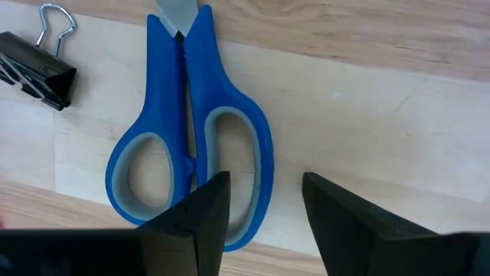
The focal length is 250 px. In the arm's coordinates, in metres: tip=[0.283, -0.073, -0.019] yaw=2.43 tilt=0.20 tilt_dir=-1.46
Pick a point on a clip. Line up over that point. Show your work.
Clip: at (31, 67)
Where the gripper would land: (269, 183)
Gap right in the picture ~ -0.091 m
Gap up in the picture ~ 0.050 m
Picture right, in the arm's axes = (cos(yaw), sin(yaw)) = (cos(2.43), sin(2.43)) = (-0.757, 0.653)
Picture up, in the arm's axes = (-sin(yaw), cos(yaw)) = (-0.653, -0.757)
Move = gap right * picture right + gap up * picture up = -0.091 * (-0.757, 0.653) + 0.050 * (-0.653, -0.757) = (0.036, -0.097) m
Target = tip + move = (0.283, -0.073) + (0.036, -0.097) = (0.319, -0.170) m
Distance to move = sqrt(0.036**2 + (-0.097)**2) = 0.103 m
Lined up before the move (within 0.02 m)? 0.103 >= 0.02, so no
